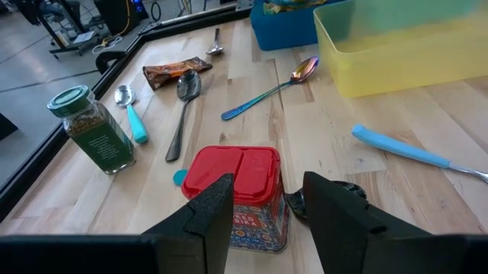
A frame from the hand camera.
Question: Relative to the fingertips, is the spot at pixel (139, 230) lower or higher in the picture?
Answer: lower

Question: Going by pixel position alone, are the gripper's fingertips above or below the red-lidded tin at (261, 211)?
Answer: above

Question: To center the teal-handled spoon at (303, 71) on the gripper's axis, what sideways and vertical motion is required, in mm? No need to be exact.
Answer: right 76 millimeters; up 25 millimeters

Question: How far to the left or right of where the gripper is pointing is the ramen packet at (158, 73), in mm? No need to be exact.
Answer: left 173 millimeters

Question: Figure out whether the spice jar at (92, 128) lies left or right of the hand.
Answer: left

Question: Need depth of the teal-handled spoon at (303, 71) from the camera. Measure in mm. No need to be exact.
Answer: 372 millimeters

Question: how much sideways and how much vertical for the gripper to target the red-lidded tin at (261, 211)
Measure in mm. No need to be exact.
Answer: left 0 millimeters; down 42 millimeters

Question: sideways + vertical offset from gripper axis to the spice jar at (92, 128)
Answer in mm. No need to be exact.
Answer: left 184 millimeters; down 27 millimeters

